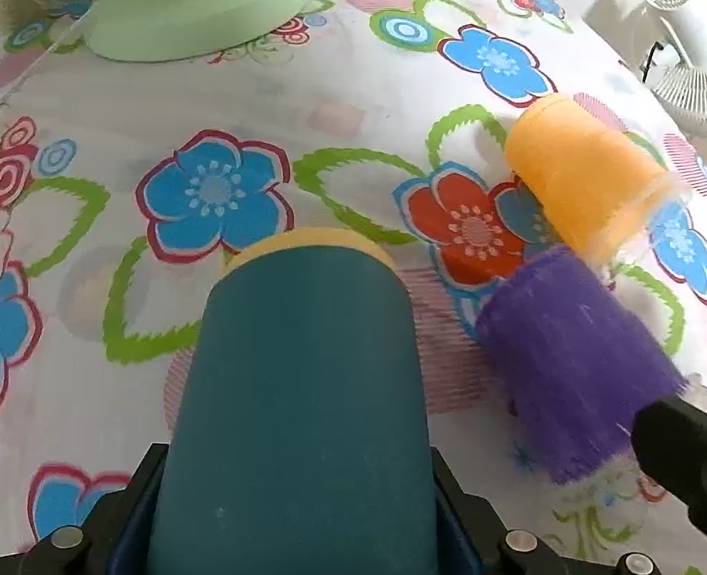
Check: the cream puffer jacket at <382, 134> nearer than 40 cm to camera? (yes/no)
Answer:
Not found.
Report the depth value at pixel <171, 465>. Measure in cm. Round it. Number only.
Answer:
9
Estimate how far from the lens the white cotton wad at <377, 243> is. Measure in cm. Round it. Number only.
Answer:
Not in the image.
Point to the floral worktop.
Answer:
<159, 112>
